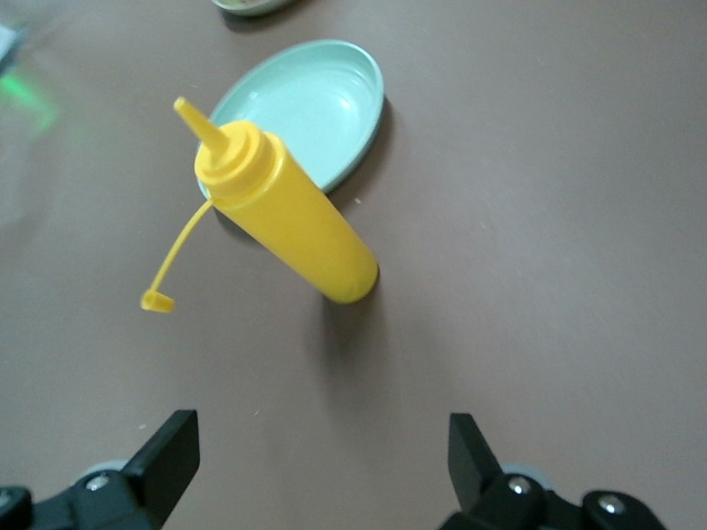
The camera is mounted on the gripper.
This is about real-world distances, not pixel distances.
Query: dist the spot at (x=281, y=383) to the spot at (x=188, y=137)?
Result: Approx. 33.1cm
Query: dist the spot at (x=323, y=244) to the spot at (x=445, y=391)?
Result: Approx. 11.7cm
Query: dist the spot at (x=389, y=373) to the spot at (x=398, y=305)?
Result: Approx. 4.8cm
Query: depth of the spot at (x=389, y=373)
Result: Approx. 28.1cm
Query: I need to know if the spot at (x=281, y=383) is closer than 21cm to the camera. Return a boolean.
Result: False
Query: Which is further into the scene, the spot at (x=445, y=391) or the spot at (x=327, y=123)?
Result: The spot at (x=327, y=123)
Query: Work out how far the spot at (x=398, y=305) is from the camera's viewpoint.
Result: Approx. 30.0cm
Query: From the camera's point of view, is the spot at (x=323, y=244) or the spot at (x=188, y=137) farther away?
Result: The spot at (x=188, y=137)
